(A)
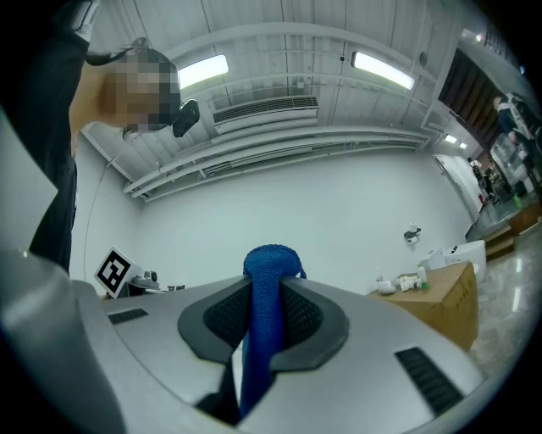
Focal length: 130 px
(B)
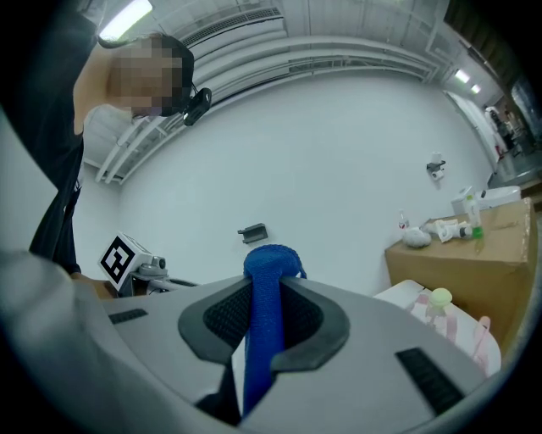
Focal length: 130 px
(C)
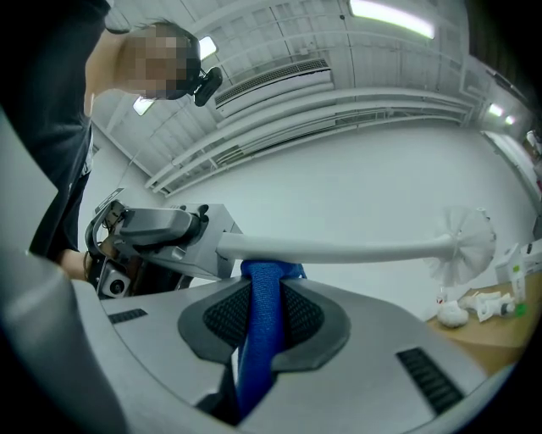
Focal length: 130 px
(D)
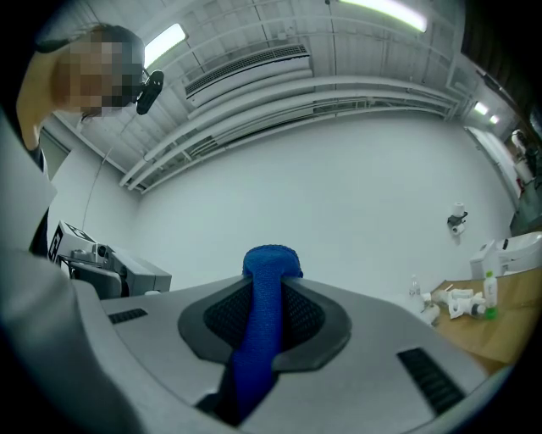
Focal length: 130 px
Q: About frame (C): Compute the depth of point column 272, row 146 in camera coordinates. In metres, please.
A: 1.571 metres from the camera.
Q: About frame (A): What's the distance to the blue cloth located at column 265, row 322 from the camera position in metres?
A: Its depth is about 0.076 metres.
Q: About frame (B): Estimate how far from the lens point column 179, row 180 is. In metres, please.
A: Around 1.165 metres.
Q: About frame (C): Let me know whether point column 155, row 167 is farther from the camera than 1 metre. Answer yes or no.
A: Yes
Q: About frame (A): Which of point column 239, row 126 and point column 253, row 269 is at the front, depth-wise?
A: Point column 253, row 269 is closer to the camera.
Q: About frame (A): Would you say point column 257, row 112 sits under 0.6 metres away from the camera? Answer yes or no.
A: No
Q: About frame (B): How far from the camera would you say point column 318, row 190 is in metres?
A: It's 0.863 metres away.
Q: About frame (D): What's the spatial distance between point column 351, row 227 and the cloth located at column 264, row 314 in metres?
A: Somewhere around 0.920 metres.
